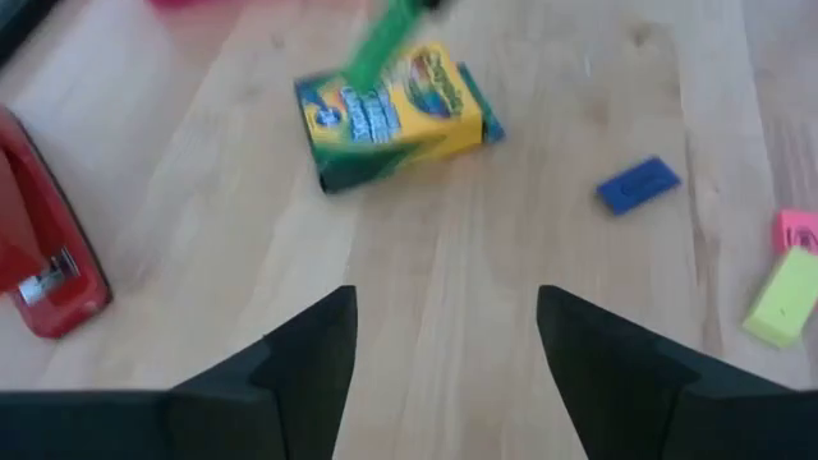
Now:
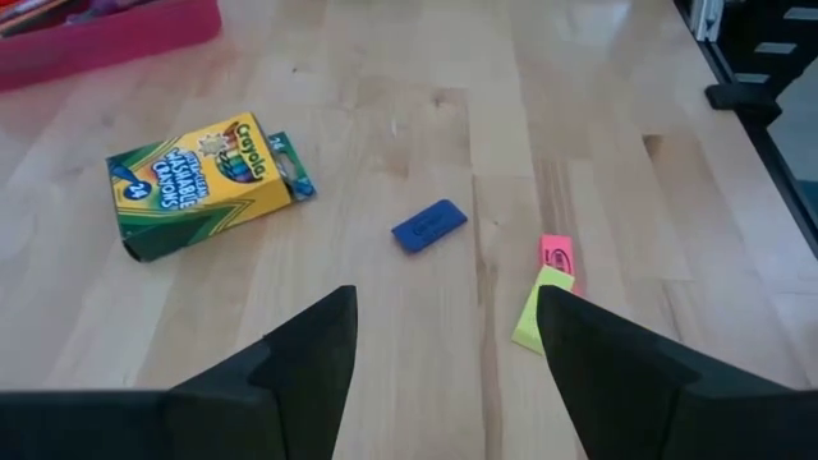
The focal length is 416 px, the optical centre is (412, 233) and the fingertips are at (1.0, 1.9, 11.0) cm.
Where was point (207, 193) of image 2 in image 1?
[399, 125]
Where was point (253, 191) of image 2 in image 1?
[448, 126]
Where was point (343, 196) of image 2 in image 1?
[533, 141]
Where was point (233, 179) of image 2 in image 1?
[425, 111]
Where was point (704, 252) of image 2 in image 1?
out of view
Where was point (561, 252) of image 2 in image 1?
[808, 232]
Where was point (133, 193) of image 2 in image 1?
[323, 118]
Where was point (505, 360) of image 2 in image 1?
[731, 347]
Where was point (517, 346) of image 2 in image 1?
[746, 334]
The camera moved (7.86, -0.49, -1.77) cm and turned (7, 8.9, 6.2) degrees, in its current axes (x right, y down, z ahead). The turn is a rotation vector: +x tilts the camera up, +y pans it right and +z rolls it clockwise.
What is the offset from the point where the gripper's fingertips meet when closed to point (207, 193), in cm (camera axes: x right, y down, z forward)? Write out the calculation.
Match in image 1: (399, 125)
Lens distortion: small
Without the rotation = (399, 125) rotated by (-7, -8.9, -6.2) degrees = (326, 182)
Parallax in x = 326 - 207 = 119 px
Pixels from centre = 326 - 412 = -86 px
Depth = (focal length × move right - pixels from centre × move ahead) / parallax = (416 × 7.86 - (-86) × (-1.77)) / 119 = (3269.76 - 152.22) / 119 = 3117.54 / 119 = 26.2 cm
Right of the camera = (x - centre x) × depth / focal length = (207 - 412) × 26.2 / 416 = -12.9 cm
Down from the camera = (y - centre y) × depth / focal length = (193 - 233) × 26.2 / 416 = -2.5 cm
Offset = (right, down, depth) - fingertips = (-12.9, -2.5, 26.2) - (1.0, 1.9, 11.0) = (-13.9, -4.4, 15.2) cm
If I closed now, would that point be between the fingertips? no
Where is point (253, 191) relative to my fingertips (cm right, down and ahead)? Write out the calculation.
Match in image 1: (448, 126)
Lens distortion: small
Without the rotation = (448, 126) rotated by (-7, -8.9, -6.2) degrees = (374, 179)
Parallax in x = 374 - 253 = 121 px
Pixels from centre = 374 - 412 = -38 px
Depth = (focal length × move right - pixels from centre × move ahead) / parallax = (416 × 7.86 - (-38) × (-1.77)) / 121 = (3269.76 - 67.26) / 121 = 3202.5 / 121 = 26.5 cm
Right of the camera = (x - centre x) × depth / focal length = (253 - 412) × 26.5 / 416 = -10.1 cm
Down from the camera = (y - centre y) × depth / focal length = (191 - 233) × 26.5 / 416 = -2.7 cm
Offset = (right, down, depth) - fingertips = (-10.1, -2.7, 26.5) - (1.0, 1.9, 11.0) = (-11.1, -4.6, 15.5) cm
If I closed now, would that point be between the fingertips? no
